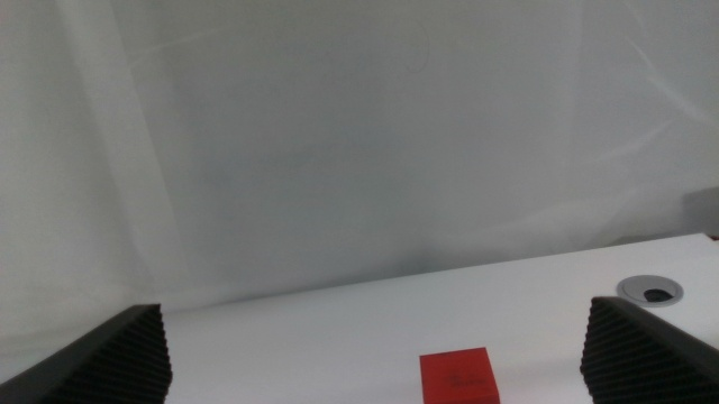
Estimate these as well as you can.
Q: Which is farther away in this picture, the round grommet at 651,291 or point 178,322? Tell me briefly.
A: Farther: point 178,322
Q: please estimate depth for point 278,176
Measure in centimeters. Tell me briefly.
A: The depth is 59 centimetres.
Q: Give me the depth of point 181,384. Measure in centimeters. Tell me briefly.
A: It's 51 centimetres away.
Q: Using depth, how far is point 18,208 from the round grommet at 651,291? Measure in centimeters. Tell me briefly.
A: About 71 centimetres, straight-line.
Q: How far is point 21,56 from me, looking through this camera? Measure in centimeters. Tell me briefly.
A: 55 centimetres from the camera.
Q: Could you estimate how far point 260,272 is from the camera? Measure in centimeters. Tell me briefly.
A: Approximately 64 centimetres.
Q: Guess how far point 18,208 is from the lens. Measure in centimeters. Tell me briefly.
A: Roughly 62 centimetres from the viewpoint.
